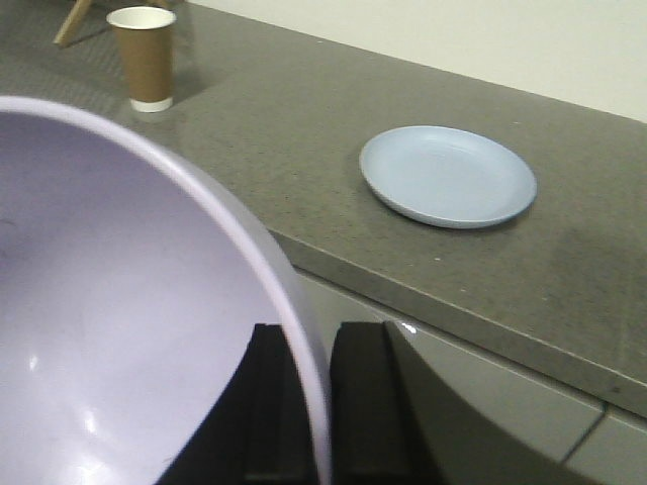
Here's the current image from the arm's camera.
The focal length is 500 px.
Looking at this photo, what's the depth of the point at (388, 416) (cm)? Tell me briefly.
8.4 cm or so.
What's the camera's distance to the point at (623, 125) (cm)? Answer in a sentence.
It's roughly 86.0 cm from the lens.
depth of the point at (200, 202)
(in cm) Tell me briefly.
About 9.6 cm from the camera.
